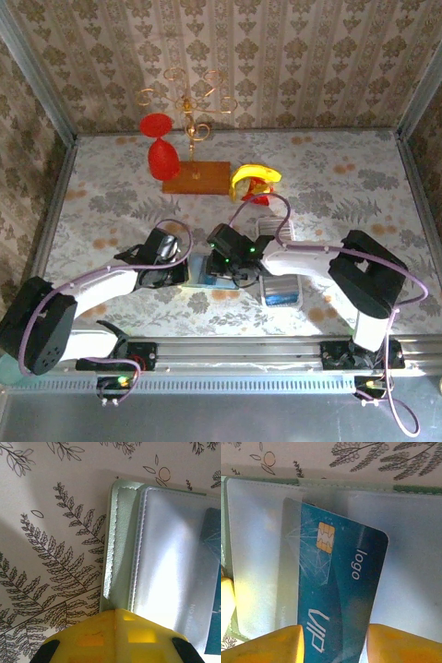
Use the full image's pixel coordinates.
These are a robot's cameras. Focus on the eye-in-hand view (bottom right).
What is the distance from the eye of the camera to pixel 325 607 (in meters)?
0.104

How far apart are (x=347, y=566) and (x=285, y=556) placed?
37 millimetres

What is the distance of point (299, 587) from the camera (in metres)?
0.111

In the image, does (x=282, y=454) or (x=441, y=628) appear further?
(x=282, y=454)

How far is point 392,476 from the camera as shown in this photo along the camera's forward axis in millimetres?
94

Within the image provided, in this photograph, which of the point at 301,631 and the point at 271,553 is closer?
the point at 301,631

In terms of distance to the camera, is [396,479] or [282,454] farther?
[282,454]

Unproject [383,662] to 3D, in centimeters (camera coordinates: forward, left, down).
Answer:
(6.7, -1.5, 3.1)

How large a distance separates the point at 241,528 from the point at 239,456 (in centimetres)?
3.9

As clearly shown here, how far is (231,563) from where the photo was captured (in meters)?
0.146

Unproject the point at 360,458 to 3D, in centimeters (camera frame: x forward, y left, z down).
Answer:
(9.8, -1.2, -3.9)

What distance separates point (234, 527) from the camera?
13.1cm

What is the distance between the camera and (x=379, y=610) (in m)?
0.102

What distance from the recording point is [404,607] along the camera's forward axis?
0.319 ft

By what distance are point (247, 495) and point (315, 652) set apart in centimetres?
8.3

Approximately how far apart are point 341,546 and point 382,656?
0.041 m

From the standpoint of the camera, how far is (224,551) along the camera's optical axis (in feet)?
0.495
